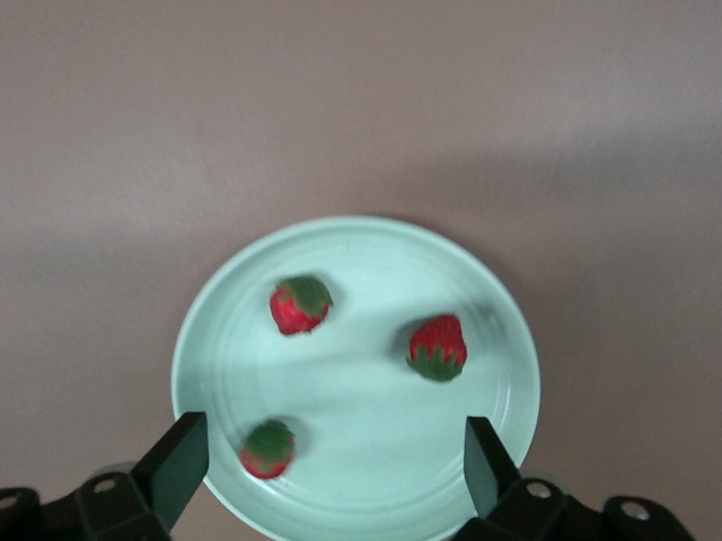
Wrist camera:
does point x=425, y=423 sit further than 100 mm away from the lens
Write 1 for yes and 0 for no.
1
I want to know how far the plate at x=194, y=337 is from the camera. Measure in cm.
24 cm.
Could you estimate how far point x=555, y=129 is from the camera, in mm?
231 mm.
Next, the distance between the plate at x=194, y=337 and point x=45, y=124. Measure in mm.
143 mm.
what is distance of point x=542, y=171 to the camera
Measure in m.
0.24 m.
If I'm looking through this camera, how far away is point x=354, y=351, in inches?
10 in.
